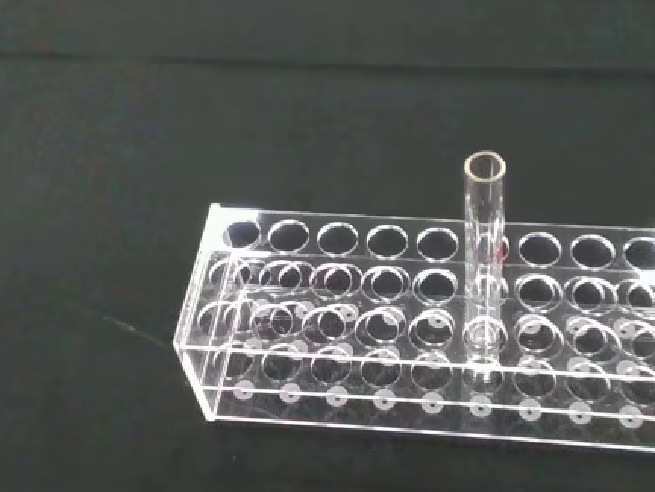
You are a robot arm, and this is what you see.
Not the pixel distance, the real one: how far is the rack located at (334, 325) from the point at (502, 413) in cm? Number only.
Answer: 9.5
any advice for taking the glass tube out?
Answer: grip it gently and lift straight up
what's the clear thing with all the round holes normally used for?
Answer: holding test tubes upright
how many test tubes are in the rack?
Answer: there's just one test tube in the rack.
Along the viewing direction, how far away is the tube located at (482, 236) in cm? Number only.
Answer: 38.0
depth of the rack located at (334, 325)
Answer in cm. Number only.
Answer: 43.3
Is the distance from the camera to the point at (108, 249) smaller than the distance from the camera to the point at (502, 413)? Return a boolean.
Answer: false
